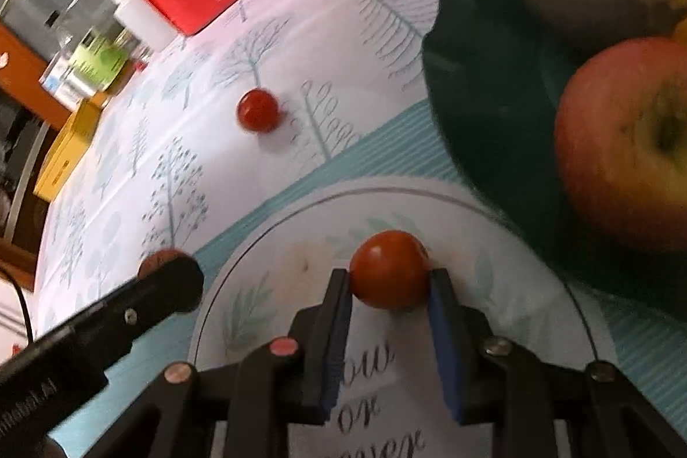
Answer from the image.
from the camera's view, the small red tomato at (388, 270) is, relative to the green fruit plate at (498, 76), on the left.
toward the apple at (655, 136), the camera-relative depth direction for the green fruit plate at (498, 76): closer
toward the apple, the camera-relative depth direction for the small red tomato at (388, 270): closer
